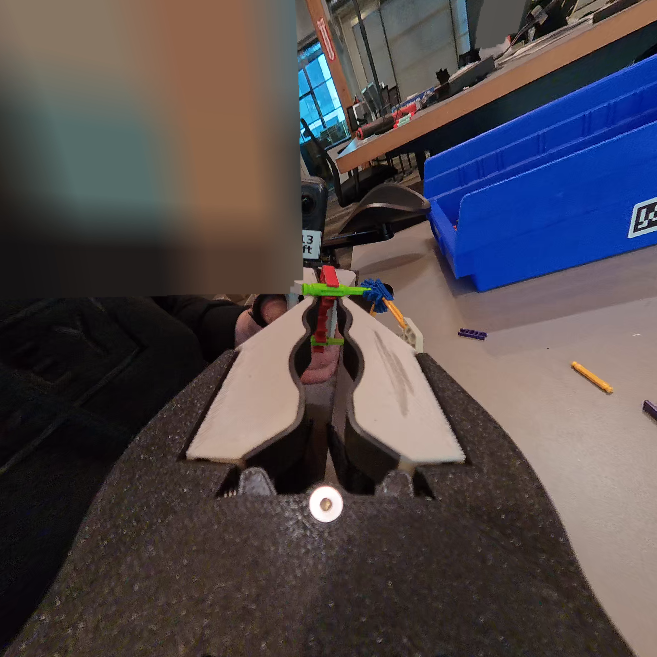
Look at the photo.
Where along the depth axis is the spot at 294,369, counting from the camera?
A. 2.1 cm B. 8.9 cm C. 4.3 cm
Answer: B. 8.9 cm
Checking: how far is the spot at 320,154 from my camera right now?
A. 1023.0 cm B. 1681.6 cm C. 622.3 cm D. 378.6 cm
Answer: D. 378.6 cm
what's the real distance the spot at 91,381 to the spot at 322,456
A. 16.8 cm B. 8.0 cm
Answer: A. 16.8 cm
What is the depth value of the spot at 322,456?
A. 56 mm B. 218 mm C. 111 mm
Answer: B. 218 mm
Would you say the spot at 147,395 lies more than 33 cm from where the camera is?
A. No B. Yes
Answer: A. No
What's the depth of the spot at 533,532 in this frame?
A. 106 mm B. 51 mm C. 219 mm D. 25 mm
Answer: B. 51 mm
